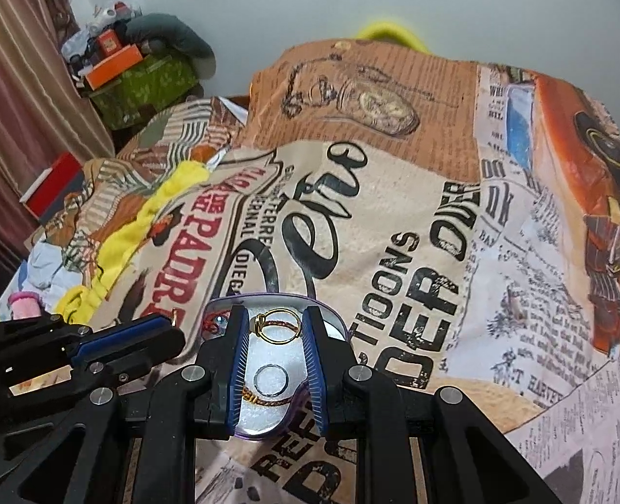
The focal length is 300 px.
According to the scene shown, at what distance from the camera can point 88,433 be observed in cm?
4.7

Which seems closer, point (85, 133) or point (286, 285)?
point (286, 285)

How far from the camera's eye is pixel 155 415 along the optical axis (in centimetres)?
5.8

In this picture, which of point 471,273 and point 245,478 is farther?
point 471,273

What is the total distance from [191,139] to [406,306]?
33.29 inches

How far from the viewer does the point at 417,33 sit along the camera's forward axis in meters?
0.905

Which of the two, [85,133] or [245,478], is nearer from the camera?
[245,478]

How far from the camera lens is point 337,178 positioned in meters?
0.304

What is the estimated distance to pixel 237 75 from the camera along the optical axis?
136.5cm

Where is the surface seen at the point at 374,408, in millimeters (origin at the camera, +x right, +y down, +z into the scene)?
(17, 38, 65)

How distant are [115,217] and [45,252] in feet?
0.798

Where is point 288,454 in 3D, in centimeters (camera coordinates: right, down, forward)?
(-0.9, 12.4, 15.4)

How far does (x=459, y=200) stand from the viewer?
0.835 ft

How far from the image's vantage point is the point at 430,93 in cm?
45.3

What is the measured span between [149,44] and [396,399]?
1.582 metres

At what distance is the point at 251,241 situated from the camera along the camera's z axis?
0.256 metres

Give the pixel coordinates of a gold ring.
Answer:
(276, 327)

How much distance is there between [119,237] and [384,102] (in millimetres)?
471

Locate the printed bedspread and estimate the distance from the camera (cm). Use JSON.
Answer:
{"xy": [426, 237], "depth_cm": 23.0}

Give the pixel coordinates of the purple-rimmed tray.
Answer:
[331, 317]
